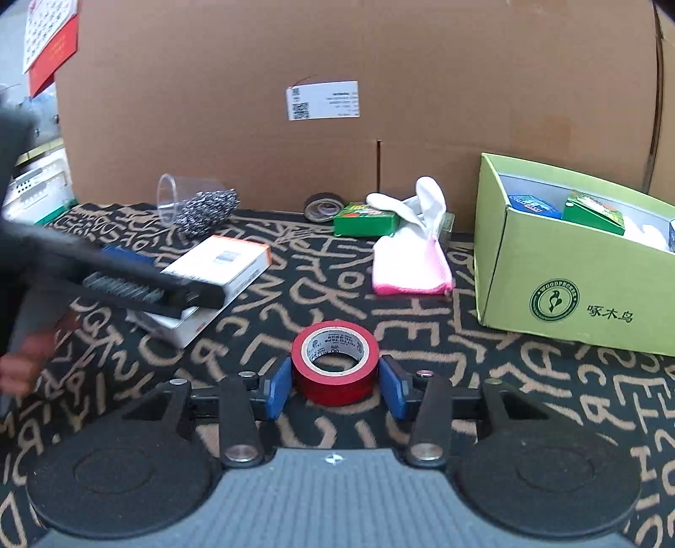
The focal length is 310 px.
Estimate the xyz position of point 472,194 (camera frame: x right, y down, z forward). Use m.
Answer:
(0.149, -0.097, 0.302)

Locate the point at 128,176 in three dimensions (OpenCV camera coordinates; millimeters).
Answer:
(-341, -181, 422)

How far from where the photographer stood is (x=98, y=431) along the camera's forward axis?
0.051 m

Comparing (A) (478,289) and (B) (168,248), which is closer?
(A) (478,289)

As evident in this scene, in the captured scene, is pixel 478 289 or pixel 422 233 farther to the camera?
pixel 422 233

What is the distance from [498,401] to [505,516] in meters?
0.044

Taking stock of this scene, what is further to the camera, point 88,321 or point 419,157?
point 419,157

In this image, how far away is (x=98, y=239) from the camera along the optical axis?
340mm

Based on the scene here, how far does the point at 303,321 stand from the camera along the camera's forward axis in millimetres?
209

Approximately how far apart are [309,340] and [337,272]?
11.9cm

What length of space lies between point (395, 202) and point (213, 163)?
24.0cm

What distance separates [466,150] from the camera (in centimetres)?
27.9

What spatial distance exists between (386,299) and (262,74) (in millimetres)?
279

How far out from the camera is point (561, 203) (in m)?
0.253

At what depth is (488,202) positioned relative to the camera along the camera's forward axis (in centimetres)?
21.1

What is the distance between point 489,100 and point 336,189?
0.198 meters

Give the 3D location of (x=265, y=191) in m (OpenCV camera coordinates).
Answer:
(-0.083, -0.116, 0.372)

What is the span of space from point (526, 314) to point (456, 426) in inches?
3.60

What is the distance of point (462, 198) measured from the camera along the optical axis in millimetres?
308

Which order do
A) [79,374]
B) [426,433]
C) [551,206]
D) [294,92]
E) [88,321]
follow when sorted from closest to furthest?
1. [426,433]
2. [79,374]
3. [88,321]
4. [551,206]
5. [294,92]

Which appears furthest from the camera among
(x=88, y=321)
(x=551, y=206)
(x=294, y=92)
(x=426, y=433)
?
(x=294, y=92)

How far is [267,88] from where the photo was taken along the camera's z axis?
297mm

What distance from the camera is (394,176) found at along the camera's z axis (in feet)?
1.047
